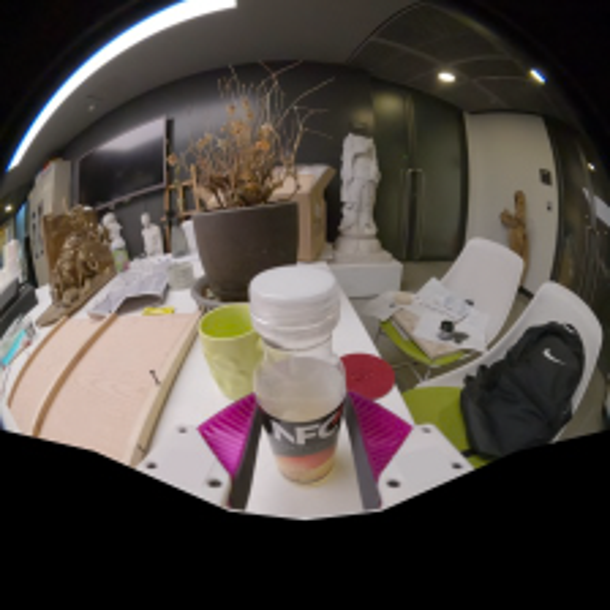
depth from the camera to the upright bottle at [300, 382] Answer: 10.1 centimetres
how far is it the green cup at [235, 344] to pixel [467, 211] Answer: 392.3 centimetres
